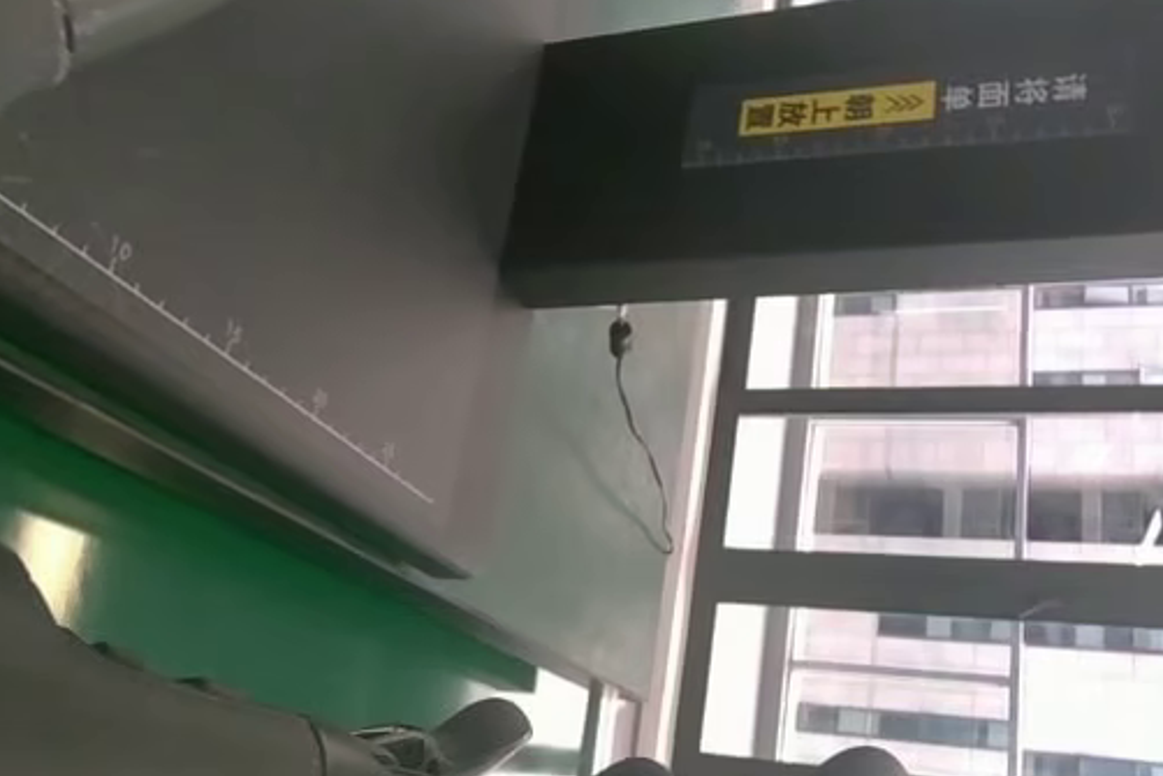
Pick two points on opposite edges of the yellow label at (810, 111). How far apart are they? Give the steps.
Physical size ≈ 9.2 cm
Edge pixels: (738, 118), (937, 100)
Size in pixels = √((937 - 738)² + (118 - 100)²) = 200 px
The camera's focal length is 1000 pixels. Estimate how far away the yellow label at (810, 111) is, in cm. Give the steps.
Distance from the camera = focal length × physical size / size in pixels = 1000 × 9.2 / 200 = 46.0 cm
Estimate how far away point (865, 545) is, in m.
3.53
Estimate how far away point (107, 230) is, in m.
0.28
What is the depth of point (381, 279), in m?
0.41
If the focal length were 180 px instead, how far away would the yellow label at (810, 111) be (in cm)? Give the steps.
Distance from the camera = focal length × physical size / size in pixels = 180 × 9.2 / 200 = 8.3 cm
